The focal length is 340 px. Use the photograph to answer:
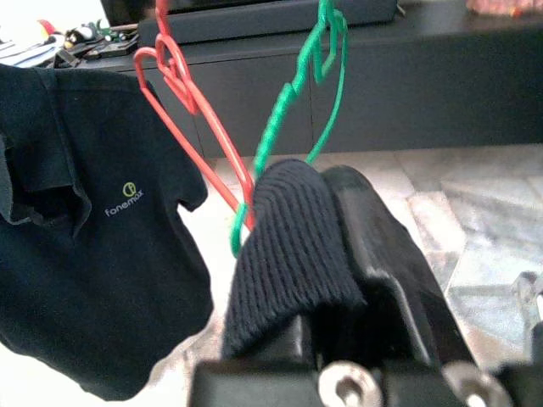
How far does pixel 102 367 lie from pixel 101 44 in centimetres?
86.7

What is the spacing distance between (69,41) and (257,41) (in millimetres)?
581

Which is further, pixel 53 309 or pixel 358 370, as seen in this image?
pixel 53 309

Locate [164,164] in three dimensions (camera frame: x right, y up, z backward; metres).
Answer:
(-0.170, 0.064, -0.549)

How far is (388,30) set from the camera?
82.6 centimetres

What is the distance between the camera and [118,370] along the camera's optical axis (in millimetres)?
603

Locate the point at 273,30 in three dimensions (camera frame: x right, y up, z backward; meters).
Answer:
(0.008, 0.428, -0.833)

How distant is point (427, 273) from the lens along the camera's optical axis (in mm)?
72

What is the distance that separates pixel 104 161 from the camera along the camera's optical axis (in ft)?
1.515

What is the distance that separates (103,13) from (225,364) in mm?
1537

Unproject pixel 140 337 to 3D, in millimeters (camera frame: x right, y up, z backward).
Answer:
(-235, -240, -619)

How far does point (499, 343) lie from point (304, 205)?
1.017 metres

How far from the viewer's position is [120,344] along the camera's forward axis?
0.588 meters

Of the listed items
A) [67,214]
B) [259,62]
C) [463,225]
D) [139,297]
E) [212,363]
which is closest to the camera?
[212,363]

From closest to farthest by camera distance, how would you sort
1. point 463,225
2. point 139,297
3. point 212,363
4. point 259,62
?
1. point 212,363
2. point 139,297
3. point 259,62
4. point 463,225

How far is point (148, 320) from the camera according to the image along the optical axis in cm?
62.3

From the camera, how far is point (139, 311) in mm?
600

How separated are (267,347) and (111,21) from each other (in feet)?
4.617

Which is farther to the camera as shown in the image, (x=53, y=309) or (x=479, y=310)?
(x=479, y=310)

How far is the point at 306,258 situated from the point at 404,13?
103.8cm

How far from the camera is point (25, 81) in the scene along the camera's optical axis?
366mm

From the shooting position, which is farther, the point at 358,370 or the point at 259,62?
the point at 259,62

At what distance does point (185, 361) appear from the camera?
908mm
